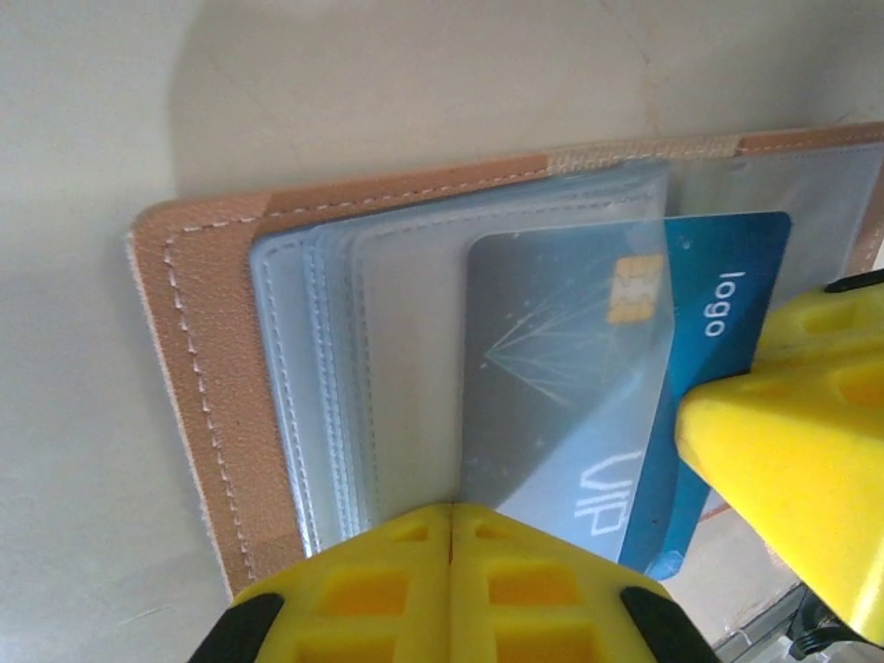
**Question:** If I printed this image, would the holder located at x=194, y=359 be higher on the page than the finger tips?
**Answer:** Yes.

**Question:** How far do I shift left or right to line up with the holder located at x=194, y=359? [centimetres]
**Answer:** 3cm to the left, more or less.

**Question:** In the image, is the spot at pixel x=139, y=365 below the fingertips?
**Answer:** No.

